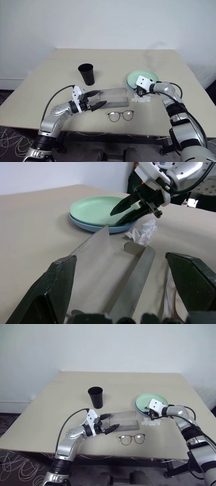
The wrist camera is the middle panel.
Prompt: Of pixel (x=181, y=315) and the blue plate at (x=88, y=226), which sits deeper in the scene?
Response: the blue plate at (x=88, y=226)

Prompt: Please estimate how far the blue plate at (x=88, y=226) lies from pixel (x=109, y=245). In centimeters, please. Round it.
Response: approximately 7 centimetres

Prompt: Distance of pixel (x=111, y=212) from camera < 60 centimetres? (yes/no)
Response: yes

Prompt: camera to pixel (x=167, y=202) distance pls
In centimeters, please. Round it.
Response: approximately 25 centimetres

